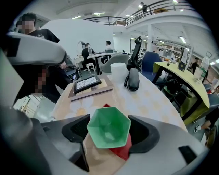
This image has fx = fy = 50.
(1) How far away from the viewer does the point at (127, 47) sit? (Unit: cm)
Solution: About 399.4 cm
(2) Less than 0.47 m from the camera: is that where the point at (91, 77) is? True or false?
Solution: True
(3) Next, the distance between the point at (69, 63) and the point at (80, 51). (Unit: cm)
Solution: About 74.8 cm
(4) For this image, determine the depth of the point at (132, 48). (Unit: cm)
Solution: About 410.0 cm
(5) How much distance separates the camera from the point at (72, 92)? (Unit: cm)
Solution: About 24.4 cm
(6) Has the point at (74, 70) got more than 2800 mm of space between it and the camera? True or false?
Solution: False
